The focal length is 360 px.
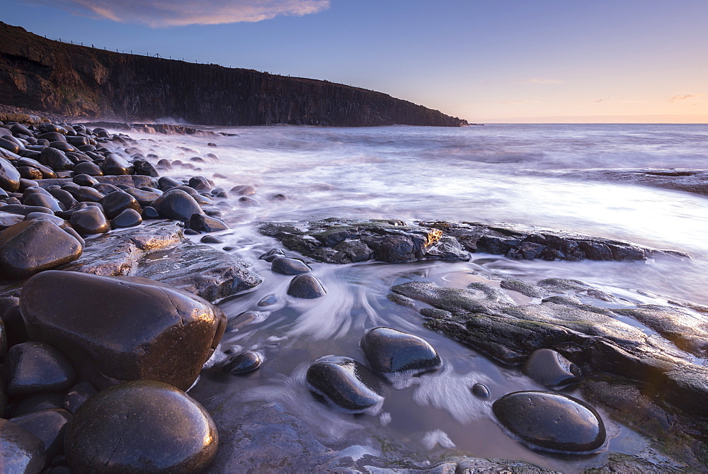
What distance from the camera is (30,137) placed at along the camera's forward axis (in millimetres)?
7555

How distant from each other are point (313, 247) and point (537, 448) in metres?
2.46

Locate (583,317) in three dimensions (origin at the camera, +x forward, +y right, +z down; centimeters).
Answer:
(218, 138, 49)

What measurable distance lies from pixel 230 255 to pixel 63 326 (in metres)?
1.62

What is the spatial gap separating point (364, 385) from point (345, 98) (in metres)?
43.9

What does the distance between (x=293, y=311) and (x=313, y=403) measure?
0.88m

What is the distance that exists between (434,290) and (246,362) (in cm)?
145

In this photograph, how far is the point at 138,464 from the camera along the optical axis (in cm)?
109

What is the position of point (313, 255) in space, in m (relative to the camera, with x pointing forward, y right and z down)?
(3.35, -0.37, 0.17)

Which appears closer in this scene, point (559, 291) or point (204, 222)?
point (559, 291)

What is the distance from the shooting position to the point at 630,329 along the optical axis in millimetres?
2053

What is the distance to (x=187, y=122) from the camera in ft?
113

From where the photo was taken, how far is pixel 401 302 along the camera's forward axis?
8.41 ft

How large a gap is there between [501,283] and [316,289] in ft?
4.71

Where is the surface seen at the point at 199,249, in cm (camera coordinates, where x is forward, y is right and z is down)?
(308, -131, 11)

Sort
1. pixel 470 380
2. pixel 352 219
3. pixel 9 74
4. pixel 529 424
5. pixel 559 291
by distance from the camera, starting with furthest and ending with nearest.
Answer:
pixel 9 74, pixel 352 219, pixel 559 291, pixel 470 380, pixel 529 424

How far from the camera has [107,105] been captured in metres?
27.8

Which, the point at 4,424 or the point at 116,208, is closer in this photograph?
the point at 4,424

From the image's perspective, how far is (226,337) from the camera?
82.3 inches

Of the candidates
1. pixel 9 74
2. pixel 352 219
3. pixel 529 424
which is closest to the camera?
pixel 529 424

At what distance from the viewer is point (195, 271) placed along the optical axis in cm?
260

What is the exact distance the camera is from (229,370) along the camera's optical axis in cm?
179
